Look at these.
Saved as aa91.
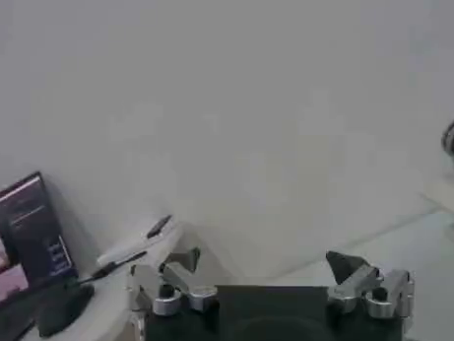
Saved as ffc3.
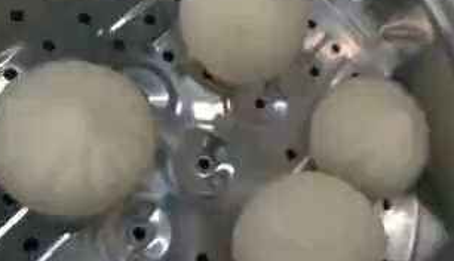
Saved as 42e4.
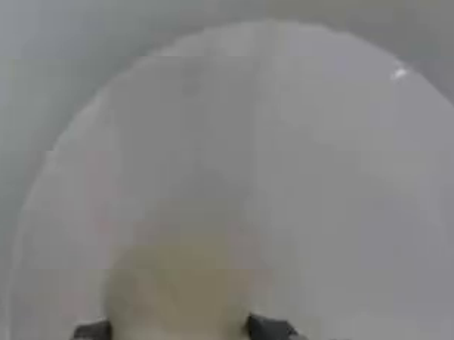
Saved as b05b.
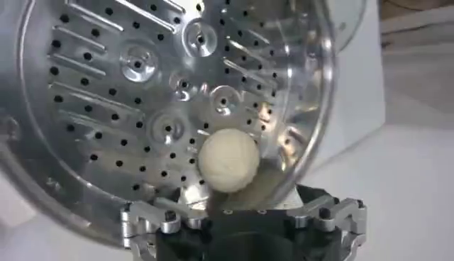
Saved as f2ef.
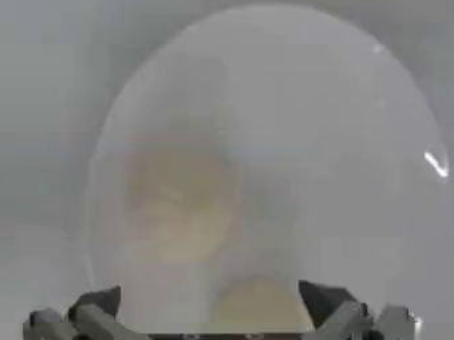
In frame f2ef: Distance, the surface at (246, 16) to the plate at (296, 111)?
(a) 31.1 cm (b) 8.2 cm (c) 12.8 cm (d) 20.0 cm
b
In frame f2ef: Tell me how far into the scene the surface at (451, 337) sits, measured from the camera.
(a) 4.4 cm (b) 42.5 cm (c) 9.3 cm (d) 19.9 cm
b
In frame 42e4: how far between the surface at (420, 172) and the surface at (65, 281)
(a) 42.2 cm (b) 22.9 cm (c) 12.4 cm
b
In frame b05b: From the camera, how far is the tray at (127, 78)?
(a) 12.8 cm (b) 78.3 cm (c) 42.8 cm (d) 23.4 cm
d
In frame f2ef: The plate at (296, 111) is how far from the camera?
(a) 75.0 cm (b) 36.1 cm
b
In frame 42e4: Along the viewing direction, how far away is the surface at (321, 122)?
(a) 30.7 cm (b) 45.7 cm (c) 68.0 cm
a
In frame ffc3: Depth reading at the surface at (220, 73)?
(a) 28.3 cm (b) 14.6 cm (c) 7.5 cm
a
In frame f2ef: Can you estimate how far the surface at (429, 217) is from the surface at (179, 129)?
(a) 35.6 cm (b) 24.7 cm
b
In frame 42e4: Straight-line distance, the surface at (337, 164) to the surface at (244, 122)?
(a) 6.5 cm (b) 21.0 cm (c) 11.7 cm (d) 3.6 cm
a
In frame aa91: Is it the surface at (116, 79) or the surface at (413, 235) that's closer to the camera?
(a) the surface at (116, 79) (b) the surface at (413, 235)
b
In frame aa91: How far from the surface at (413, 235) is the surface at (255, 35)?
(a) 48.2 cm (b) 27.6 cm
a
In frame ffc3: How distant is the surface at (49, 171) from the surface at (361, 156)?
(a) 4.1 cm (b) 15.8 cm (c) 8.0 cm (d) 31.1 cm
b
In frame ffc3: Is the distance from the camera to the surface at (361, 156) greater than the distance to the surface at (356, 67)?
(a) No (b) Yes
a
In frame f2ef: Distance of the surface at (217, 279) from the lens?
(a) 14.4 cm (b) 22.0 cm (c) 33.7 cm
c
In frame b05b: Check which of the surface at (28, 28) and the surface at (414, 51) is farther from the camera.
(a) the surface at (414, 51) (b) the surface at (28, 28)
a
